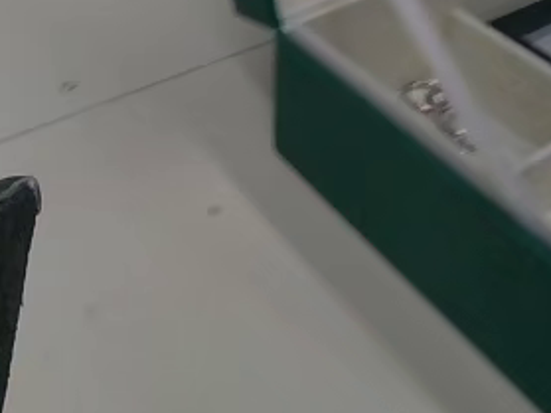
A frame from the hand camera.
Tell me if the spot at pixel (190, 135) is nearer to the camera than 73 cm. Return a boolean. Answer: true
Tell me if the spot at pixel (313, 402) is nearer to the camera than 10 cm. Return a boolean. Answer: false
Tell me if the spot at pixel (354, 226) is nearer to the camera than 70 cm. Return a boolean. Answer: true
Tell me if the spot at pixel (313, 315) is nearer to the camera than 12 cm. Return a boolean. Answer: false
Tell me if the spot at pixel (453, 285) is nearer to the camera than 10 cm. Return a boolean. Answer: false
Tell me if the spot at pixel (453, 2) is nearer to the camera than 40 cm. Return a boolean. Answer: true
